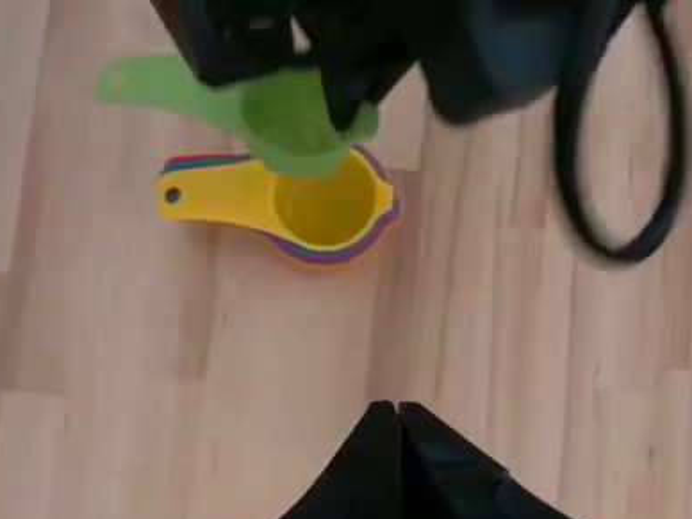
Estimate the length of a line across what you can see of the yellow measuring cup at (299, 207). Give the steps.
True span ≈ 14.1 cm
Endpoints: (163, 214), (396, 203)
Span in pixels = √((396 − 163)² + (214 − 203)²) = 233 px
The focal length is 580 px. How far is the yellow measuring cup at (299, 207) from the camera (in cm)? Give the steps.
Depth = focal length × true span / span in pixels = 580 × 14.1 / 233 = 35.1 cm
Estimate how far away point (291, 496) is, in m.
0.397
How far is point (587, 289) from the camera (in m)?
0.421
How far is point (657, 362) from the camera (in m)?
0.422
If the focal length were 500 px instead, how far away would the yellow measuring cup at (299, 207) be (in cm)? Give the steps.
Depth = focal length × true span / span in pixels = 500 × 14.1 / 233 = 30.3 cm
